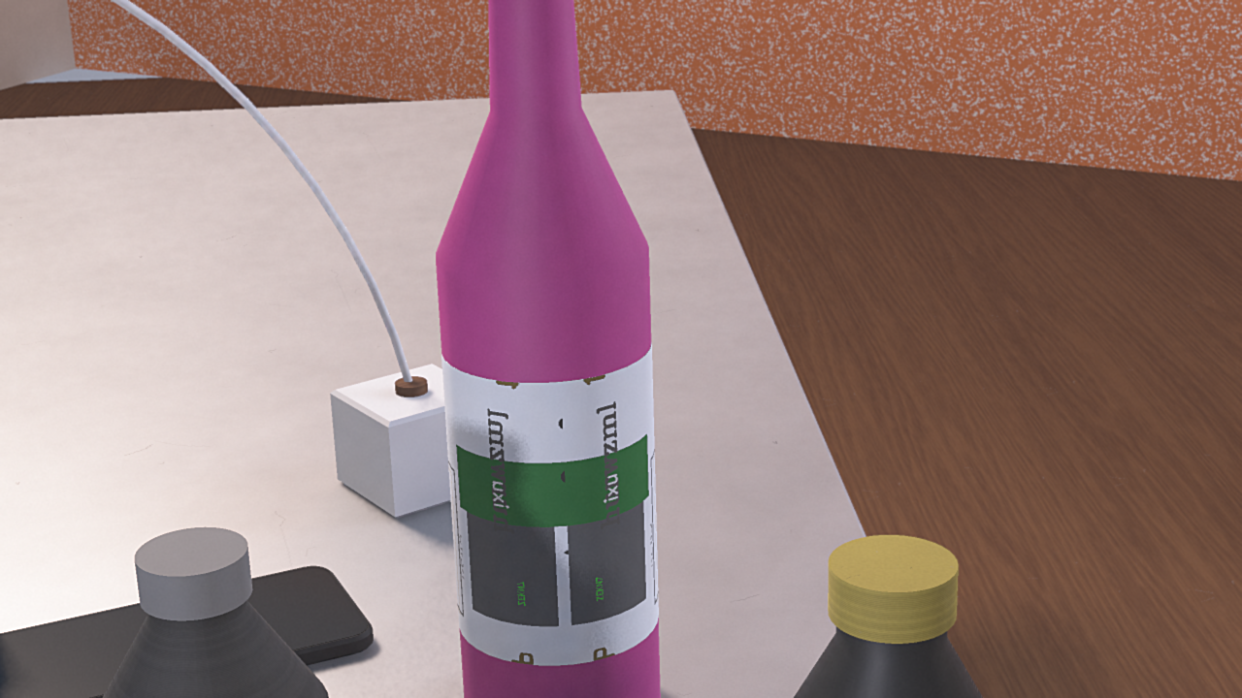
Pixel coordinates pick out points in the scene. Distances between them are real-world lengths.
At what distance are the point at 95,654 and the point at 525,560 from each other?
209 mm

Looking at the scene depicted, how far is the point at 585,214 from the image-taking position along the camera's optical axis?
66.9 centimetres

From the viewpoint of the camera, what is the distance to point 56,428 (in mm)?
1051

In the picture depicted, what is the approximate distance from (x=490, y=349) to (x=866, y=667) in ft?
0.838

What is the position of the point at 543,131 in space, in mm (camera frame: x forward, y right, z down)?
(667, -26, -74)

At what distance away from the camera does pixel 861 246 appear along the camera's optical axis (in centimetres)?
332.9

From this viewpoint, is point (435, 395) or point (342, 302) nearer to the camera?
point (435, 395)

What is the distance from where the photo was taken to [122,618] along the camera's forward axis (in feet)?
2.713

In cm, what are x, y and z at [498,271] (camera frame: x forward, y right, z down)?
(66.6, -4.2, -2.6)

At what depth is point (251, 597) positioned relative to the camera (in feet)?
2.759

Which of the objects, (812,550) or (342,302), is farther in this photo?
(342,302)

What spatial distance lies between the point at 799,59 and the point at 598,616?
11.051ft

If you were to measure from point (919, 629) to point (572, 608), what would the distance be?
0.899ft

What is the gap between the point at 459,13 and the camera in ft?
14.236

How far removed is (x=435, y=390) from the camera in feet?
3.119

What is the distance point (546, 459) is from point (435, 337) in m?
0.494

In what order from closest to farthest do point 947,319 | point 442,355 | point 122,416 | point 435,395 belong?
point 442,355 → point 435,395 → point 122,416 → point 947,319

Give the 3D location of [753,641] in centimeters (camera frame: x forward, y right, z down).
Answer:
(80.9, 5.4, 12.0)

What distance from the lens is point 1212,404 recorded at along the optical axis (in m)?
2.620

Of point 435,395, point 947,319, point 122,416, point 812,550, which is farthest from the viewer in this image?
point 947,319

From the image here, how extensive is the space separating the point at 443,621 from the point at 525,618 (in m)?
0.132

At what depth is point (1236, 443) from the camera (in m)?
2.496

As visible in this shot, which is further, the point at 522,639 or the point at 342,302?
the point at 342,302
